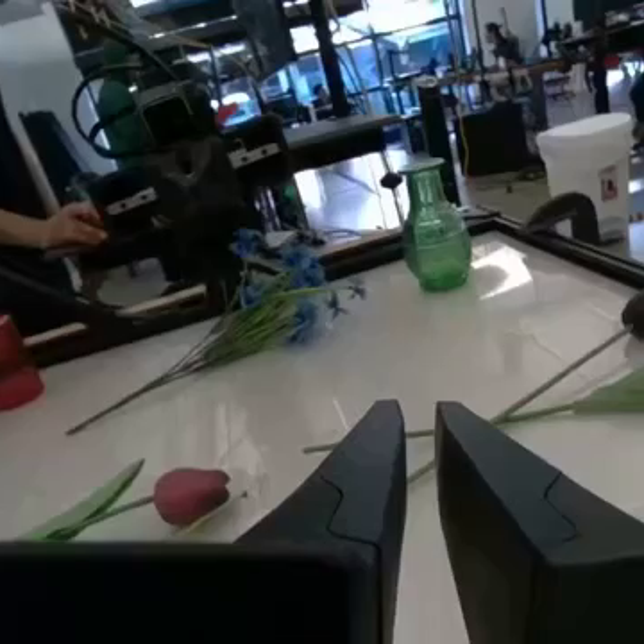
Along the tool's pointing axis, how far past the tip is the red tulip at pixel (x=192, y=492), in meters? 0.20
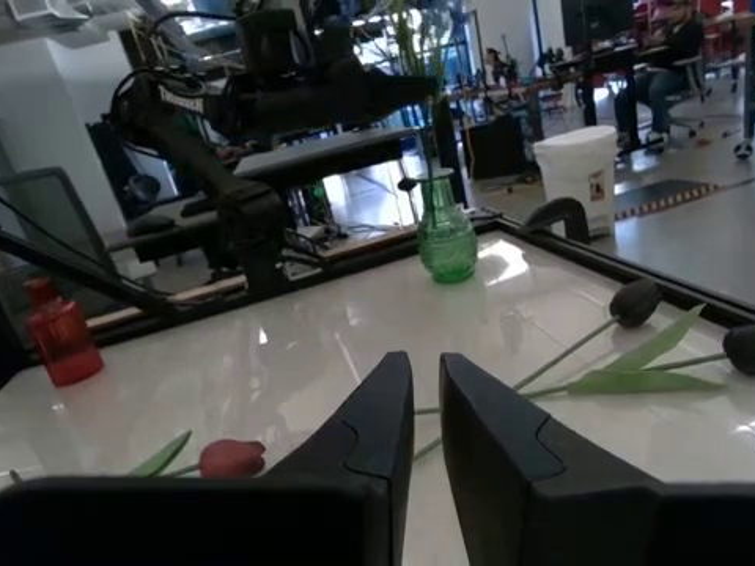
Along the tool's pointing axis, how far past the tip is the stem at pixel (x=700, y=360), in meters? 0.23
